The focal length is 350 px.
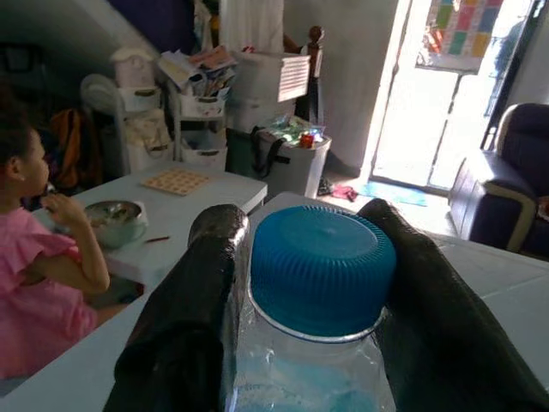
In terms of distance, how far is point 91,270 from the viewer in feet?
2.350

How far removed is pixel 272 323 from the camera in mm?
74

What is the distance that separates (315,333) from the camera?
7.1 cm

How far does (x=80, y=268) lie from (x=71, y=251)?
39 millimetres

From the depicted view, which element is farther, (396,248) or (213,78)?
(213,78)

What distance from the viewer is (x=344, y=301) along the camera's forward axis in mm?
67

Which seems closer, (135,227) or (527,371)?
(527,371)

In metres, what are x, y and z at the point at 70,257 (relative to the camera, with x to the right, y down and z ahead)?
(-0.415, 0.116, 0.712)

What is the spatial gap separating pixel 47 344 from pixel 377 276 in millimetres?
915

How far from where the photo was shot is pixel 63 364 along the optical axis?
0.901ft

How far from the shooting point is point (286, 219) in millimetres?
77

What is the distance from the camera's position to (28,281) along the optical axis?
0.710 metres

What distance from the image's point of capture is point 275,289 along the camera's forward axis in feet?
0.227

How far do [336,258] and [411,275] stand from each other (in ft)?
0.050

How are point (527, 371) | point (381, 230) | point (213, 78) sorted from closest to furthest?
point (527, 371) → point (381, 230) → point (213, 78)

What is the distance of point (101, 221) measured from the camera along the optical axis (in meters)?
0.921

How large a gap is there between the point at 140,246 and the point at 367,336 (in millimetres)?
951

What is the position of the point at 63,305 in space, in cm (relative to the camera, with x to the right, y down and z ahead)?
(-47.5, 23.6, 78.5)

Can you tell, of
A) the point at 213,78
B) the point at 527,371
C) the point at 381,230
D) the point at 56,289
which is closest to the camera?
the point at 527,371

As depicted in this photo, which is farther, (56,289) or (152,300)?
(56,289)

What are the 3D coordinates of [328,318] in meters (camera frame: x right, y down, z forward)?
(0.011, 0.023, 0.068)

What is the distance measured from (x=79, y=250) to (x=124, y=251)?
0.680 ft
